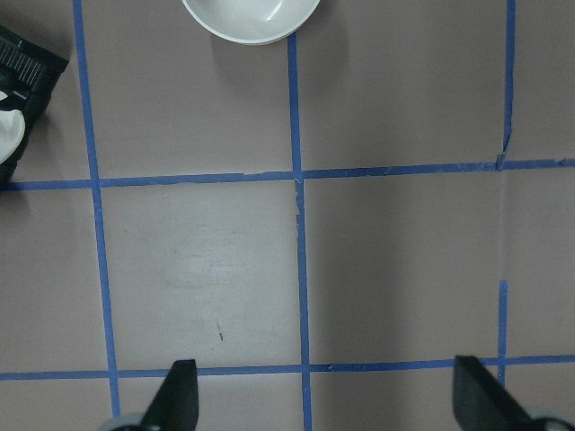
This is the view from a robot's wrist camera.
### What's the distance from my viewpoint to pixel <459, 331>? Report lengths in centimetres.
50.6 cm

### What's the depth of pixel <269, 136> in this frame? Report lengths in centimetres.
48.2 cm

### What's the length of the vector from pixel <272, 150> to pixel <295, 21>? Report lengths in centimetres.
13.8 cm

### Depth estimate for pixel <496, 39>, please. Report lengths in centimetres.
46.4 cm

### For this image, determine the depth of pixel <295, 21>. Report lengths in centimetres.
41.8 cm

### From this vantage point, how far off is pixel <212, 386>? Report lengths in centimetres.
52.1 cm

